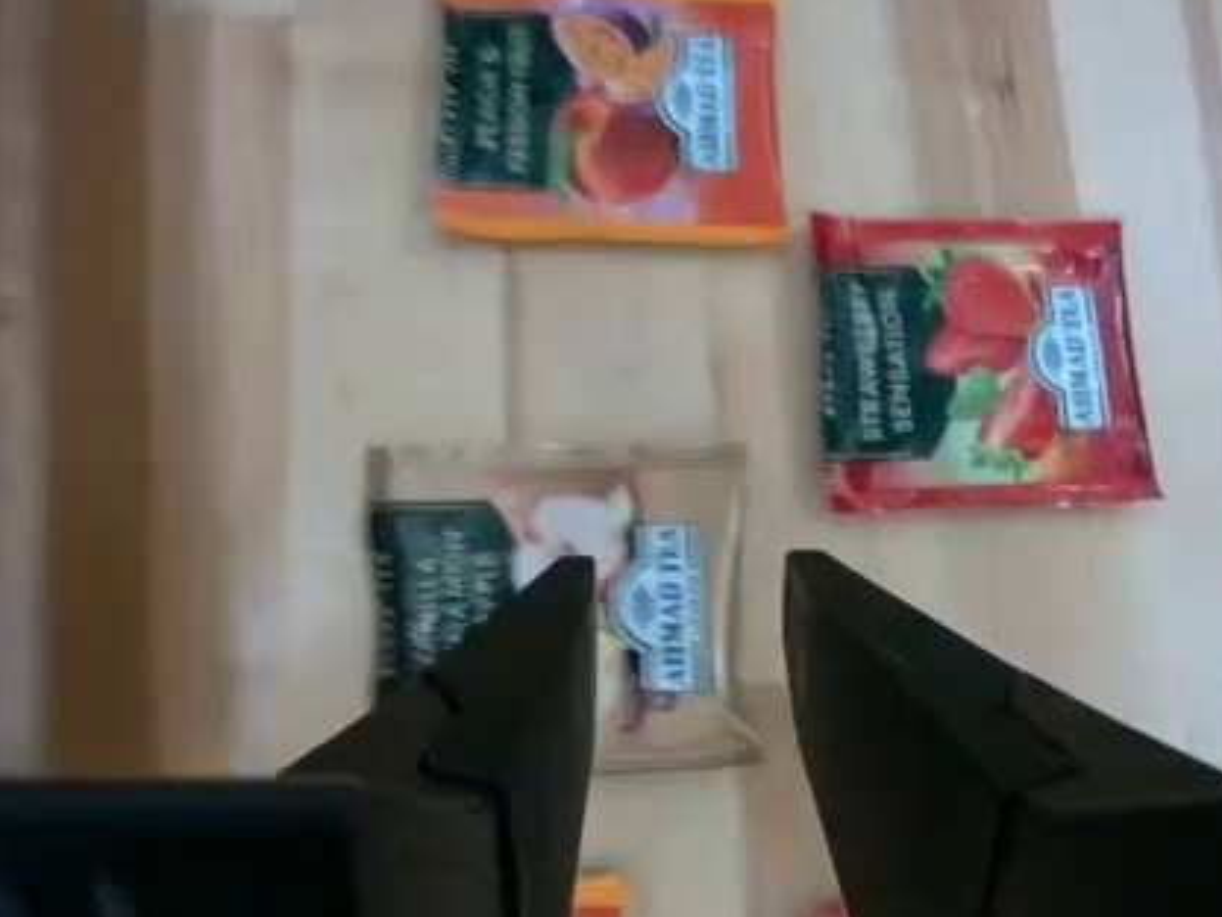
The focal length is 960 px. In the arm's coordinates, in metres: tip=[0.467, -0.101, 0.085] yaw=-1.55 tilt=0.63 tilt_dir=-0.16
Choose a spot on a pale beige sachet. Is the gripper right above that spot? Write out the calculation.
Pale beige sachet: at (571, 524)
Going straight down, the gripper lands at: (613, 641)
Error right in the image ≈ -0.008 m
Error up in the image ≈ 0.023 m
Image right, in the arm's axes = (cos(yaw), sin(yaw)) = (cos(-1.55), sin(-1.55)) = (0.021, -1.000)
Image up, in the arm's axes = (-sin(yaw), cos(yaw)) = (1.000, 0.021)
Move = error right · image right + error up · image up = -0.008 · (0.021, -1.000) + 0.023 · (1.000, 0.021) = (0.023, 0.008) m
Goal = tip + move = (0.467, -0.101) + (0.023, 0.008) = (0.490, -0.093) m
Length of the move = √(0.023² + 0.008²) = 0.024 m
Lined up (within 0.02 m)? 0.024 ≥ 0.02, so no
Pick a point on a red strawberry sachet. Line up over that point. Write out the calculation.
Red strawberry sachet: at (979, 362)
Going straight down, the gripper lands at: (613, 641)
Error right in the image ≈ 0.080 m
Error up in the image ≈ 0.058 m
Image right, in the arm's axes = (cos(yaw), sin(yaw)) = (cos(-1.55), sin(-1.55)) = (0.021, -1.000)
Image up, in the arm's axes = (-sin(yaw), cos(yaw)) = (1.000, 0.021)
Move = error right · image right + error up · image up = 0.080 · (0.021, -1.000) + 0.058 · (1.000, 0.021) = (0.060, -0.079) m
Goal = tip + move = (0.467, -0.101) + (0.060, -0.079) = (0.527, -0.180) m
Length of the move = √(0.060² + (-0.079)²) = 0.099 m
Lined up before the move (within 0.02 m)? 0.099 ≥ 0.02, so no
